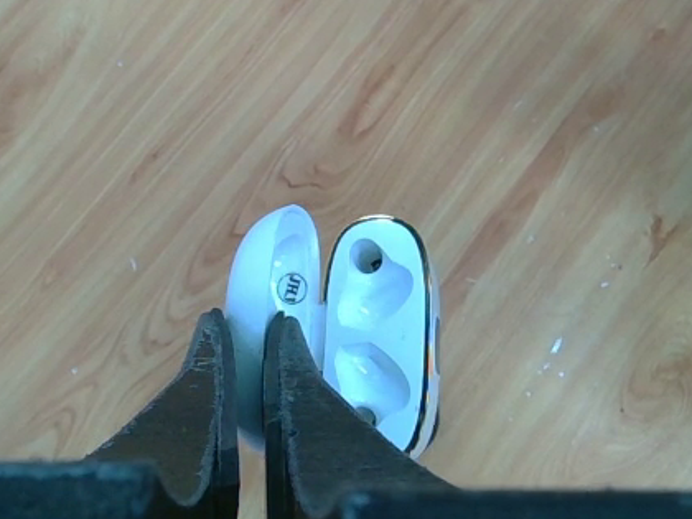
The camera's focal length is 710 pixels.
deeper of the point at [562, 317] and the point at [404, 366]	The point at [562, 317].
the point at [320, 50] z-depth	406 mm.
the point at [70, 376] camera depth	363 mm.
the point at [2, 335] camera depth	372 mm.
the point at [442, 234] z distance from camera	372 mm.
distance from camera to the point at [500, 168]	380 mm.
